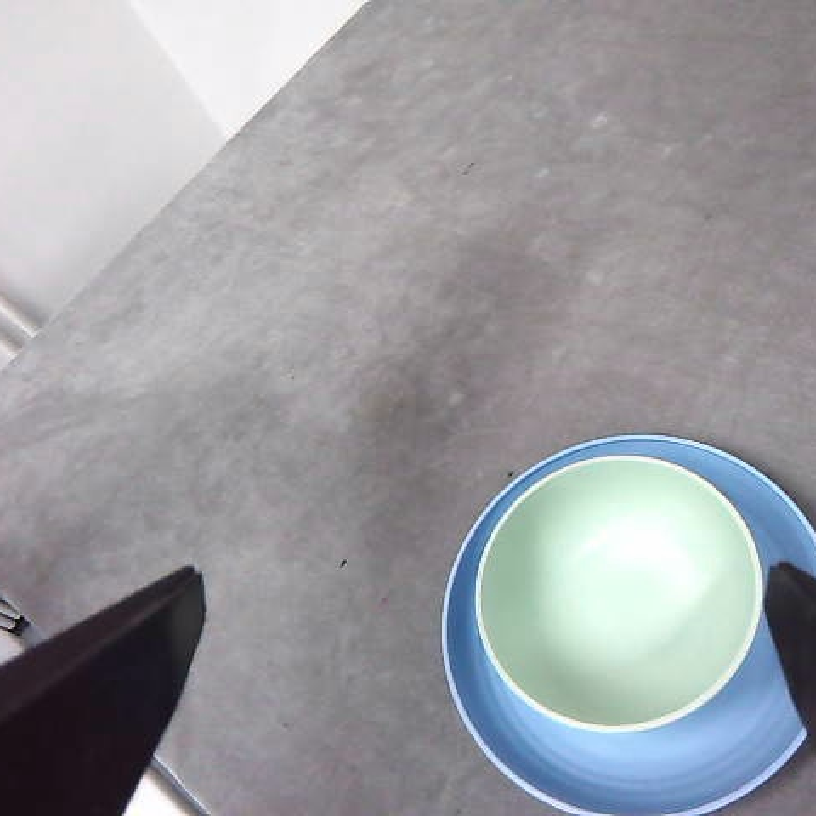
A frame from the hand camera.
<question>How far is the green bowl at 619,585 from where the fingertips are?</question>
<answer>0.313 meters.</answer>
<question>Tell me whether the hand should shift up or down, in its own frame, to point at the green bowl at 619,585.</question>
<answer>Down.</answer>
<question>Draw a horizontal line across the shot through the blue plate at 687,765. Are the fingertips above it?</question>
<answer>Yes.</answer>
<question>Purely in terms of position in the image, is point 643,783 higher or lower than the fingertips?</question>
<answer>Lower.</answer>
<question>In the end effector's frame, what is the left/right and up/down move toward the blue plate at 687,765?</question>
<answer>Right: 0.094 meters, down: 0.214 meters.</answer>
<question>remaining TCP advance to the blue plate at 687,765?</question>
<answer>0.169 meters.</answer>
